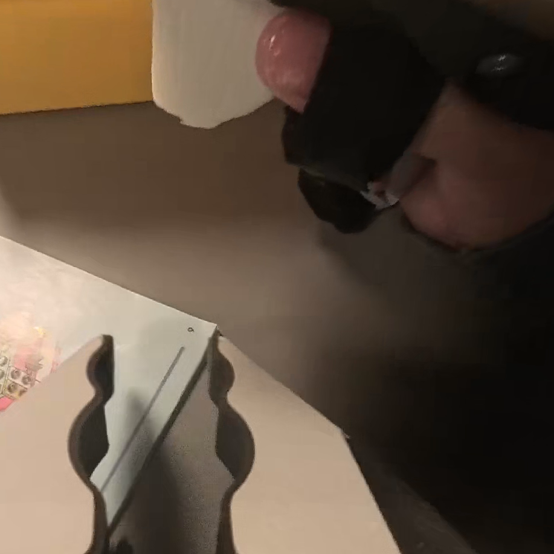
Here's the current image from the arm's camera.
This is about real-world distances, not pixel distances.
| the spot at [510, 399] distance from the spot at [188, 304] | 11.0 centimetres |
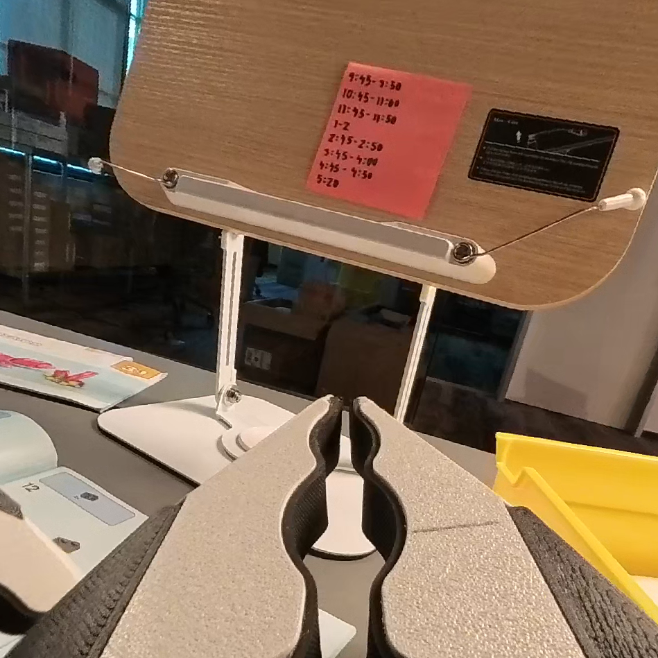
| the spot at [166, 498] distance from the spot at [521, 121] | 28.7 centimetres |
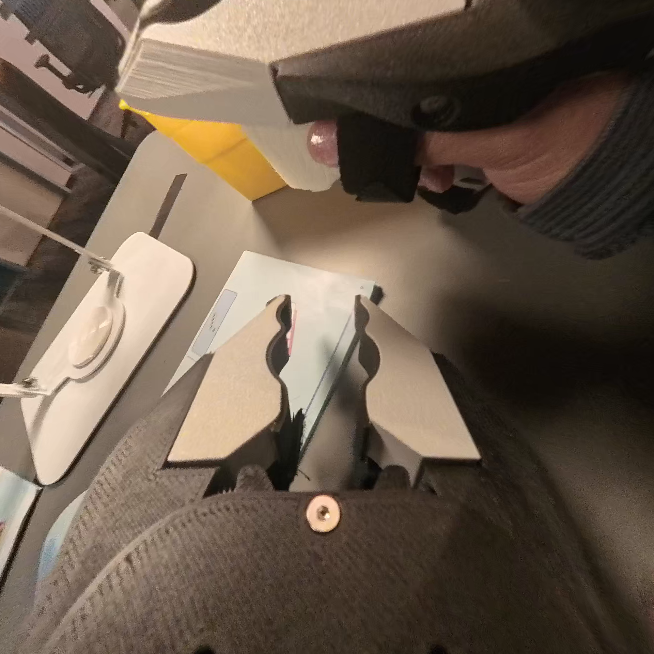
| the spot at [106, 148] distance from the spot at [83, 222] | 70.2 centimetres |
